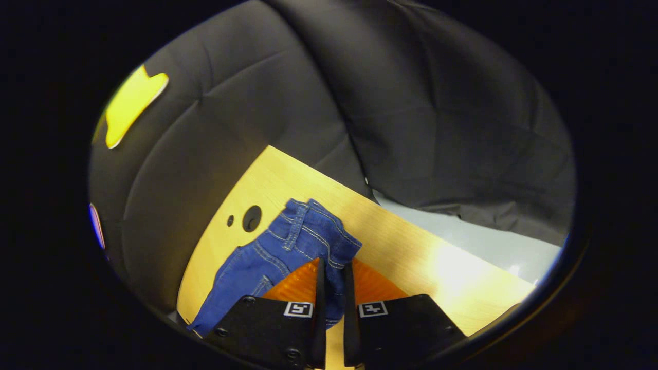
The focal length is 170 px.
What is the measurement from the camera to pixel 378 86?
1.025 feet

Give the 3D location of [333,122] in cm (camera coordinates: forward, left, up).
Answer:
(46.4, -1.0, 23.0)

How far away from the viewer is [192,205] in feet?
0.838

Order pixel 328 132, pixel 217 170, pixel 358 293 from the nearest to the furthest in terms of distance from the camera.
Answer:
pixel 358 293, pixel 217 170, pixel 328 132

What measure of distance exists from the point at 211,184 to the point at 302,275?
0.999 ft

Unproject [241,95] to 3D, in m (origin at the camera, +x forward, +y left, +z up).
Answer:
(0.227, 0.167, 0.200)

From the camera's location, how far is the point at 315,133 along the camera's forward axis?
0.447 m

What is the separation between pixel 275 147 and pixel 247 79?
20.3 cm

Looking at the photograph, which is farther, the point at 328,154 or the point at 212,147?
the point at 328,154

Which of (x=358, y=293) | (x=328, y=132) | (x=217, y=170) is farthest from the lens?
(x=328, y=132)

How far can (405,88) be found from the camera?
0.948ft

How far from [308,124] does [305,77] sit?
5.79 inches

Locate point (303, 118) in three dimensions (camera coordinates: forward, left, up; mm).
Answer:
(388, 69, 209)

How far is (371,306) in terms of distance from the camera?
58mm

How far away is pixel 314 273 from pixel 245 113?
323 millimetres

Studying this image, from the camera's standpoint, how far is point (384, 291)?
0.247 ft

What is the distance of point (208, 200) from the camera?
29.3cm

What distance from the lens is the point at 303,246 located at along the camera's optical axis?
16.3cm

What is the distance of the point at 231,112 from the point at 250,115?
4.4cm

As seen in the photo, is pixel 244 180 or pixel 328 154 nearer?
pixel 244 180

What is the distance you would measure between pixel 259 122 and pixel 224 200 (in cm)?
22.3

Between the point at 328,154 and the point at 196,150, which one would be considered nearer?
the point at 196,150

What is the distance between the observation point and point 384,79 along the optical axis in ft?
0.949
